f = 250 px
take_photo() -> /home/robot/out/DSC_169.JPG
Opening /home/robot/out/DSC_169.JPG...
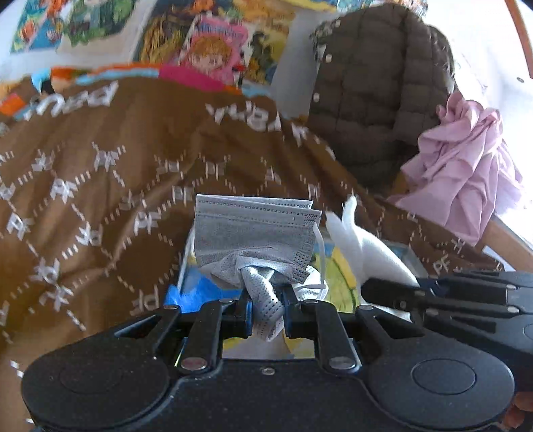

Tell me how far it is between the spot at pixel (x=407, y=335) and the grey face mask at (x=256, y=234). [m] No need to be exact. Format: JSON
{"result_m": 0.10}

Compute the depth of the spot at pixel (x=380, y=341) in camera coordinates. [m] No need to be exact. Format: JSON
{"result_m": 0.06}

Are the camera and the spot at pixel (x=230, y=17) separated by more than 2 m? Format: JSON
{"result": false}

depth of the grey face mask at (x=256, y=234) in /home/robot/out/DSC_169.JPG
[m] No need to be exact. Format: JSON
{"result_m": 0.15}

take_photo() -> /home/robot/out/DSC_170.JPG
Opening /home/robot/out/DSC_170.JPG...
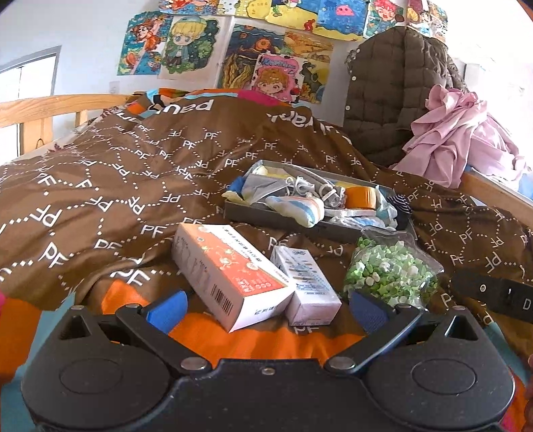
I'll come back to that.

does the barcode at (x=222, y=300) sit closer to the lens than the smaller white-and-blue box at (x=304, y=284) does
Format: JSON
{"result": true}

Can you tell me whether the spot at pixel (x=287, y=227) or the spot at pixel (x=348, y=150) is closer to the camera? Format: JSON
{"result": "spot at pixel (x=287, y=227)"}

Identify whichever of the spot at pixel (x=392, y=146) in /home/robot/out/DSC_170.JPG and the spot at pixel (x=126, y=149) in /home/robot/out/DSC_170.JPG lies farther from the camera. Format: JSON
{"result": "spot at pixel (x=392, y=146) in /home/robot/out/DSC_170.JPG"}

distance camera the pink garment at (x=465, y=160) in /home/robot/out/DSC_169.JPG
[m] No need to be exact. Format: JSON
{"result_m": 0.38}

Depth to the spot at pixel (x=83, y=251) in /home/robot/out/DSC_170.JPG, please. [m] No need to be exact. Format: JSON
{"result_m": 0.23}

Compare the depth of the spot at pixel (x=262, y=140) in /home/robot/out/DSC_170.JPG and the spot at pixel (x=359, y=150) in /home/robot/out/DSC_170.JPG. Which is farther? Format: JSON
{"result": "spot at pixel (x=359, y=150) in /home/robot/out/DSC_170.JPG"}

